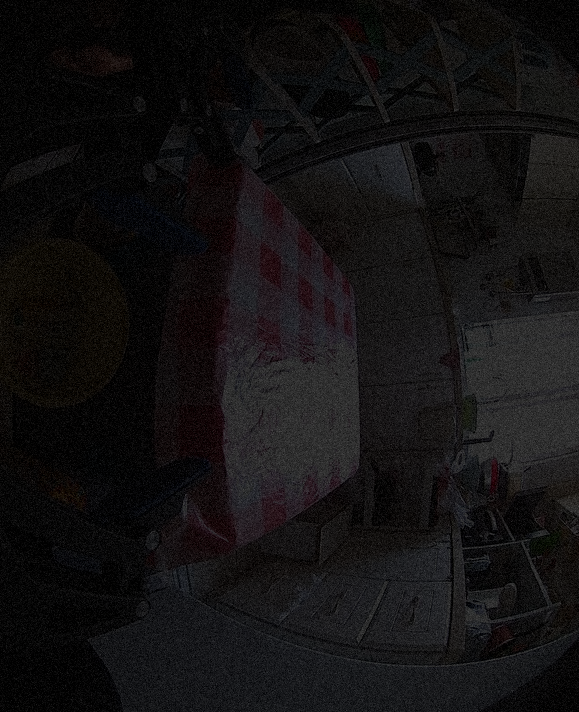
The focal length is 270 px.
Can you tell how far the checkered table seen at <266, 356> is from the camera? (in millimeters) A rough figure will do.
339 millimeters

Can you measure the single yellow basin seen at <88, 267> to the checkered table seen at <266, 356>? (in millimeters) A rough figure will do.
298 millimeters

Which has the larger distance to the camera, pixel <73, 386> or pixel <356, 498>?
Pixel <356, 498>

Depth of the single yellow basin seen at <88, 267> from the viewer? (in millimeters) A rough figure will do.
317 millimeters

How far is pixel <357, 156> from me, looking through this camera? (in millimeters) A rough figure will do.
1145 millimeters

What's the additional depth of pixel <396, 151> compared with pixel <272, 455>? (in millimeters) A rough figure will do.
724 millimeters

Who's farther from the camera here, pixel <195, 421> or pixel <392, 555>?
Pixel <392, 555>

